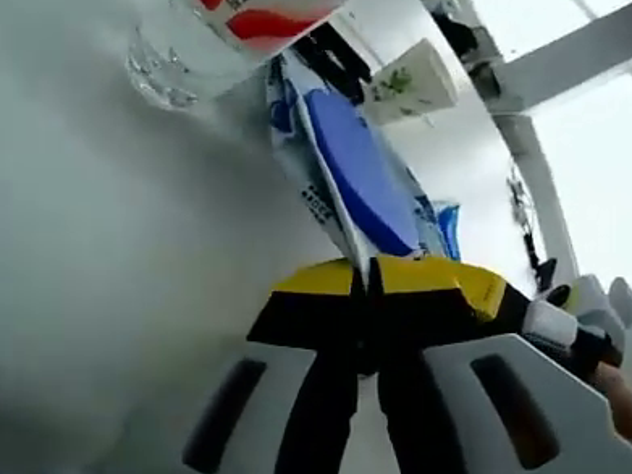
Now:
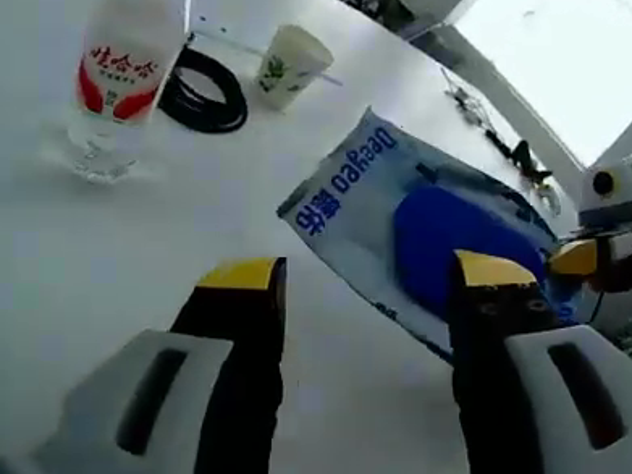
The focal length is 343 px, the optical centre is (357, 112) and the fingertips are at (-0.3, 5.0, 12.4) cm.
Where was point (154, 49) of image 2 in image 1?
out of view
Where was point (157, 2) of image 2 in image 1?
out of view
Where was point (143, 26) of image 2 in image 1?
out of view
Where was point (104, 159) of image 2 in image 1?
[171, 75]
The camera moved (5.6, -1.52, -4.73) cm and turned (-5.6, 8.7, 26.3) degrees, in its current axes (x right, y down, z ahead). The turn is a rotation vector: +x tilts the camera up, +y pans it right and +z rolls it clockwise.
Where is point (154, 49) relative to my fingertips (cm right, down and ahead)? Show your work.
Match in image 1: out of view, so can't triangulate
Depth by eye ~ 13.9 cm
Right of the camera ~ -9.6 cm
Down from the camera ~ -3.0 cm
From the fingertips = (right, down, depth) - fingertips = (-9.6, -3.0, 13.9) - (-0.3, 5.0, 12.4) = (-9.3, -8.0, 1.5) cm
If I closed now, would that point be between the fingertips? no
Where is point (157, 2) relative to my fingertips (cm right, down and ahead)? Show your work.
Match in image 1: out of view, so can't triangulate
Depth by eye ~ 13.0 cm
Right of the camera ~ -9.1 cm
Down from the camera ~ -5.0 cm
From the fingertips = (right, down, depth) - fingertips = (-9.1, -5.0, 13.0) - (-0.3, 5.0, 12.4) = (-8.8, -10.0, 0.6) cm
If I closed now, would that point be between the fingertips? no
